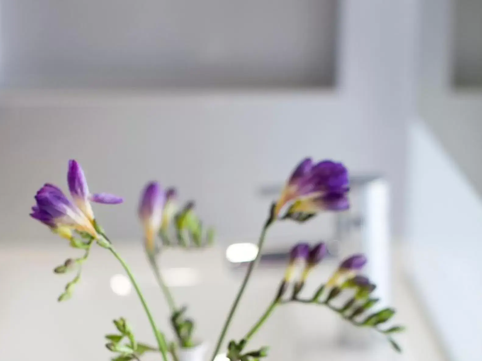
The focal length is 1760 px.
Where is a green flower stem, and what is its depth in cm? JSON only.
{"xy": [265, 318], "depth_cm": 111.1}
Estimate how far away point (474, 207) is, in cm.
141.9
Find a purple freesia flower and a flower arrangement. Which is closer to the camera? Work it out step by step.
Purple freesia flower: pixel (71, 207), depth ≈ 104.9 cm
Flower arrangement: pixel (192, 232), depth ≈ 120.8 cm
Depths: 104.9 < 120.8
Answer: purple freesia flower
